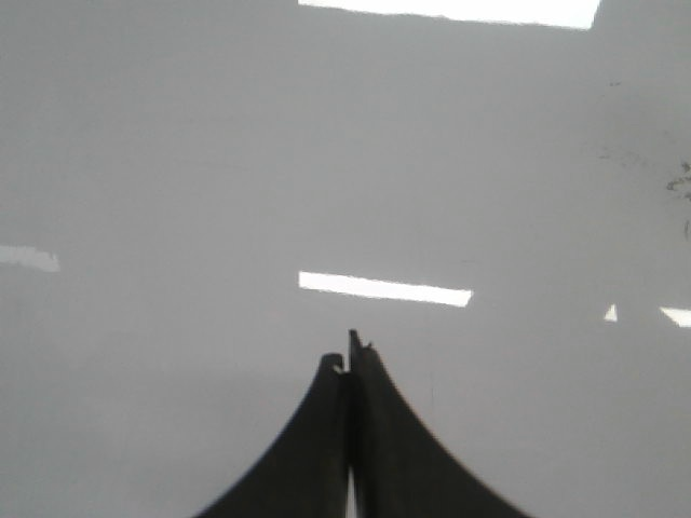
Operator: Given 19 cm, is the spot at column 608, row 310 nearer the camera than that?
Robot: no
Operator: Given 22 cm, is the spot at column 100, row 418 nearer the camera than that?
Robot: no
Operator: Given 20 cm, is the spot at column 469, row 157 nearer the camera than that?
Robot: no
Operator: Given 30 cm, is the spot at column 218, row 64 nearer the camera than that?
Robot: no
